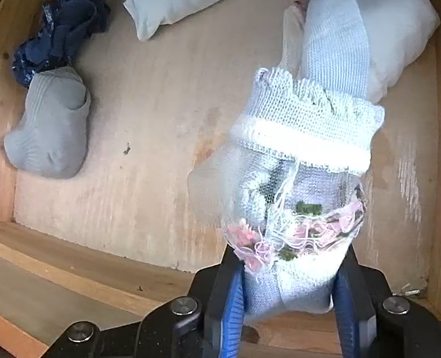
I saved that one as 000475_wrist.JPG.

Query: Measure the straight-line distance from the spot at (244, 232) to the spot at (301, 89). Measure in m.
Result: 0.042
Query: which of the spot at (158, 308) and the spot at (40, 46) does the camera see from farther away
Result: spot at (40, 46)
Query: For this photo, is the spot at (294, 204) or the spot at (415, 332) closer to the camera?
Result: spot at (415, 332)
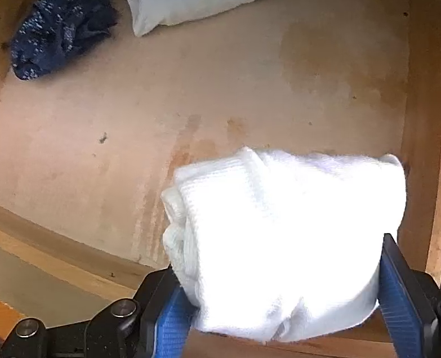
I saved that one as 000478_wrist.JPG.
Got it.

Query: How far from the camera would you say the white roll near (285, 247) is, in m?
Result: 0.087
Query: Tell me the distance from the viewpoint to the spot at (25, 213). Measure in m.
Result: 0.252
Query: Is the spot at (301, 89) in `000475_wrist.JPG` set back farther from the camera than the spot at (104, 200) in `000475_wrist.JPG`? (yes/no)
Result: No
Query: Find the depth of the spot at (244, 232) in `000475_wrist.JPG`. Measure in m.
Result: 0.092
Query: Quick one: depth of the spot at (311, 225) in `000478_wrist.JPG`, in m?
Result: 0.089
